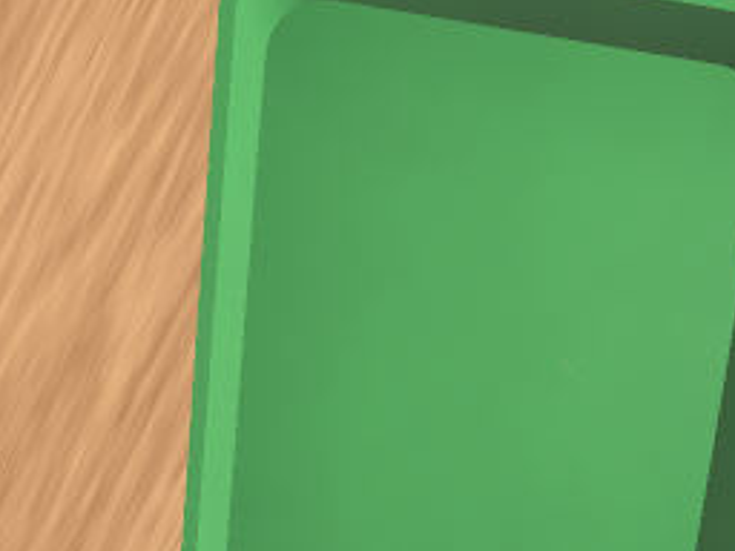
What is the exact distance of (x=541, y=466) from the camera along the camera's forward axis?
20.3cm

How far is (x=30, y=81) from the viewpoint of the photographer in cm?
21.6

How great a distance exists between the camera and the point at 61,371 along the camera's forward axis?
214 mm

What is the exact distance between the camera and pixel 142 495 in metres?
0.212

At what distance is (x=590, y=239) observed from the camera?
0.204 meters

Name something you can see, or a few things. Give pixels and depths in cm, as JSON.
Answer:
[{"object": "tray", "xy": [486, 374], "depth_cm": 20.4}]

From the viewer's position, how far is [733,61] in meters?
0.199
